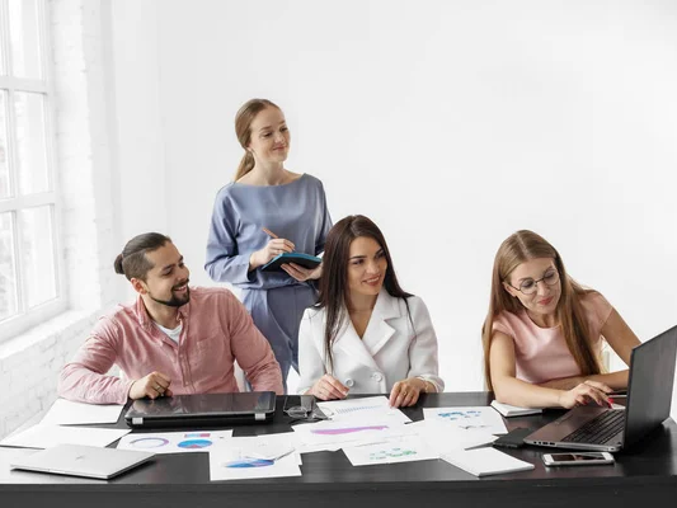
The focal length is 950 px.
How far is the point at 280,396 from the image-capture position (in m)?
2.82

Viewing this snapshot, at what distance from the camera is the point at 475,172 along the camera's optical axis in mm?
6387

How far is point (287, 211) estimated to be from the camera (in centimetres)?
363

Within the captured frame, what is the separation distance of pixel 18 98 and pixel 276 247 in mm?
1615

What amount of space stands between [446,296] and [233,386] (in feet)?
11.5

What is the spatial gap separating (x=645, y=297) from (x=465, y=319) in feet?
3.99

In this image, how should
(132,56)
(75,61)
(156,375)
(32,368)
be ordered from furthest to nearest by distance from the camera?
(132,56), (75,61), (32,368), (156,375)

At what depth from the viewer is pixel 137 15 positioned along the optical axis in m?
5.70

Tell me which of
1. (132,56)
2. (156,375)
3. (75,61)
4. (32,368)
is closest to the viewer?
(156,375)

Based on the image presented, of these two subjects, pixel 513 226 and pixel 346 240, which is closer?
pixel 346 240

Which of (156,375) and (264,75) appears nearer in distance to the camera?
(156,375)

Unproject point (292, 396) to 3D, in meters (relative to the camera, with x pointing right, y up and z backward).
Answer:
(-0.13, -0.42, -2.78)

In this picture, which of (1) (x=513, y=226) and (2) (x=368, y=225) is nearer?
(2) (x=368, y=225)

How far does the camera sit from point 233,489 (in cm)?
212

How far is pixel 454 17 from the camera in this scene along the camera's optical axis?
6.27 m

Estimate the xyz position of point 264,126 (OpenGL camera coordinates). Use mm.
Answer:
(-273, 474, -3520)

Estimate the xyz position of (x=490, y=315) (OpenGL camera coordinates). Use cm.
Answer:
(46, -19, -289)

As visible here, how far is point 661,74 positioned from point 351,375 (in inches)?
165

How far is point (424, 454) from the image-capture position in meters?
2.27

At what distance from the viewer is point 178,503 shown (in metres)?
2.15

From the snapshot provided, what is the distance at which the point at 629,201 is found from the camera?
636 centimetres

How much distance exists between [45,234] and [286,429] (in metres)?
2.40

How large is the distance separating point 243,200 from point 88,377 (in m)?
1.08
